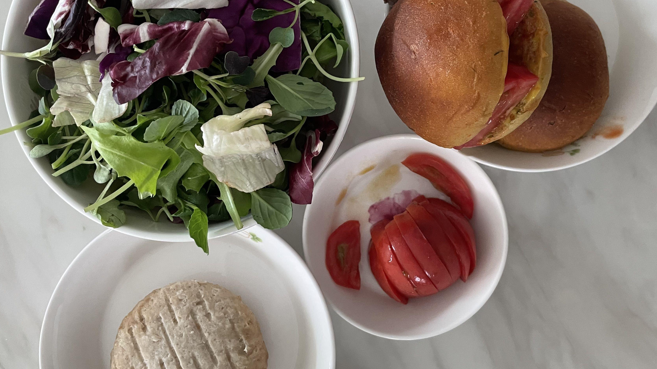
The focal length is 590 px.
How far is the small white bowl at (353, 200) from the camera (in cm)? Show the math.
Edge pixels: (302, 237), (508, 237)
Real span ≈ 11.9 cm
Span in the image = 508 - 302 = 206 px
Depth = focal length * real span / span in the image = 590 * 11.9 / 206 = 34.1 cm
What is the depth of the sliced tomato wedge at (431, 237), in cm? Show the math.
Edge pixels: (413, 203), (460, 276)
Real span ≈ 5.0 cm
Span in the image = sqrt((460 - 413)^2 + (276 - 203)^2) = 87 px
Depth = focal length * real span / span in the image = 590 * 5.0 / 87 = 33.9 cm
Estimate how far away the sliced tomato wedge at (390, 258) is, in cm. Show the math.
Edge pixels: (375, 224), (404, 302)
Real span ≈ 4.9 cm
Span in the image = sqrt((404 - 375)^2 + (302 - 224)^2) = 83 px
Depth = focal length * real span / span in the image = 590 * 4.9 / 83 = 34.8 cm
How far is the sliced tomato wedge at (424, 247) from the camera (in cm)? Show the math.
Edge pixels: (394, 216), (439, 290)
Real span ≈ 4.9 cm
Span in the image = sqrt((439 - 394)^2 + (290 - 216)^2) = 87 px
Depth = focal length * real span / span in the image = 590 * 4.9 / 87 = 33.2 cm
